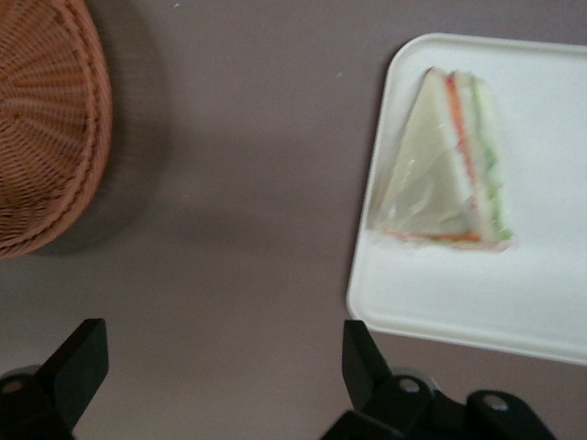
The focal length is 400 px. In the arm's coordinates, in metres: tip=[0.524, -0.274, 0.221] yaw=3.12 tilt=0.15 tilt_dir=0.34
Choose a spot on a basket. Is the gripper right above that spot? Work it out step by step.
Basket: pixel (19, 102)
Where the gripper would land: (277, 201)
Error right in the image ~ -0.234 m
Error up in the image ~ 0.093 m
Image right, in the arm's axes = (cos(yaw), sin(yaw)) = (cos(3.12), sin(3.12)) = (-1.000, 0.022)
Image up, in the arm's axes = (-sin(yaw), cos(yaw)) = (-0.022, -1.000)
Move = error right * image right + error up * image up = -0.234 * (-1.000, 0.022) + 0.093 * (-0.022, -1.000) = (0.232, -0.098) m
Goal = tip + move = (0.524, -0.274) + (0.232, -0.098) = (0.756, -0.372) m
Length of the move = sqrt(0.232**2 + (-0.098)**2) = 0.252 m
Lined up (within 0.02 m)? 0.252 >= 0.02, so no
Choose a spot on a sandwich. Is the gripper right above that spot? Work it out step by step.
Sandwich: pixel (445, 193)
Where the gripper would land: (277, 201)
Error right in the image ~ 0.141 m
Error up in the image ~ 0.016 m
Image right, in the arm's axes = (cos(yaw), sin(yaw)) = (cos(3.12), sin(3.12)) = (-1.000, 0.022)
Image up, in the arm's axes = (-sin(yaw), cos(yaw)) = (-0.022, -1.000)
Move = error right * image right + error up * image up = 0.141 * (-1.000, 0.022) + 0.016 * (-0.022, -1.000) = (-0.141, -0.013) m
Goal = tip + move = (0.524, -0.274) + (-0.141, -0.013) = (0.383, -0.287) m
Length of the move = sqrt((-0.141)**2 + (-0.013)**2) = 0.142 m
Lined up (within 0.02 m)? 0.142 >= 0.02, so no
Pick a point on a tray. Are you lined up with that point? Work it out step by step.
Tray: pixel (516, 300)
Where the gripper would land: (277, 201)
Error right in the image ~ 0.219 m
Error up in the image ~ -0.086 m
Image right, in the arm's axes = (cos(yaw), sin(yaw)) = (cos(3.12), sin(3.12)) = (-1.000, 0.022)
Image up, in the arm's axes = (-sin(yaw), cos(yaw)) = (-0.022, -1.000)
Move = error right * image right + error up * image up = 0.219 * (-1.000, 0.022) + (-0.086) * (-0.022, -1.000) = (-0.217, 0.091) m
Goal = tip + move = (0.524, -0.274) + (-0.217, 0.091) = (0.307, -0.183) m
Length of the move = sqrt((-0.217)**2 + 0.091**2) = 0.235 m
Lined up (within 0.02 m)? 0.235 >= 0.02, so no
